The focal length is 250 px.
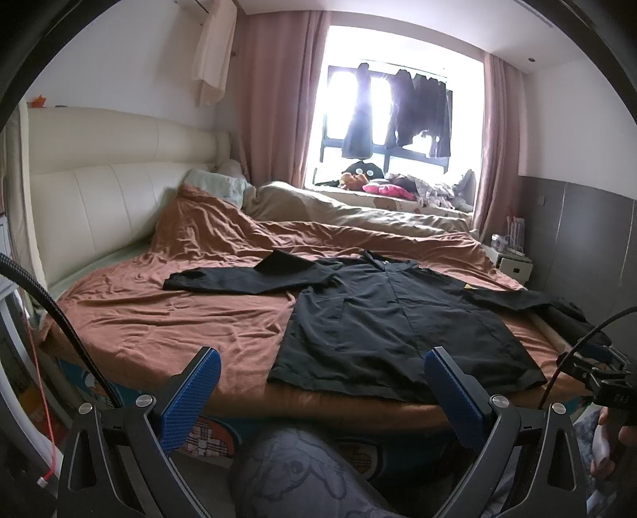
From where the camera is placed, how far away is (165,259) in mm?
785

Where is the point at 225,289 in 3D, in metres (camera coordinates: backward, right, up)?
(-0.628, -0.256, -0.036)

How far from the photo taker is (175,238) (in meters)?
0.89

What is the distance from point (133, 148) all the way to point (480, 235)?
95.36 inches

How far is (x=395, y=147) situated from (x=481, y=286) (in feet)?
6.24

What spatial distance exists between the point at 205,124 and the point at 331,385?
191.2 cm

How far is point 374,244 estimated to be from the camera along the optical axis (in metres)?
1.11

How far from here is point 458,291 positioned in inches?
28.63

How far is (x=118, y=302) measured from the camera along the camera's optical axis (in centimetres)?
48.1

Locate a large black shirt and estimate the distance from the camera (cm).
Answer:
[382, 318], 55.0 cm

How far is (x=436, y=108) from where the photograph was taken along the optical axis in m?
1.78

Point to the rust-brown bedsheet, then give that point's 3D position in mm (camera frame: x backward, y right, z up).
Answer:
(179, 318), at (-473, -311, -96)

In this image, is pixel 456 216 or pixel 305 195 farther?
pixel 456 216

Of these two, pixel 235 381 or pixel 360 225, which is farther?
pixel 360 225

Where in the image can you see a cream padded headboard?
[99, 191]

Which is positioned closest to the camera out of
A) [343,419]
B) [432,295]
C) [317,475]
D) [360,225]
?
[317,475]

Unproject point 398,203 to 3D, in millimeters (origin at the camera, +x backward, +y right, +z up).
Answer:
(-1880, 649, 594)

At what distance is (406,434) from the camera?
334 millimetres

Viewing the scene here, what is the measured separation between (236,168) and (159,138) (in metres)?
0.69

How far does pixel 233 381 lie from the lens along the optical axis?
13.30 inches
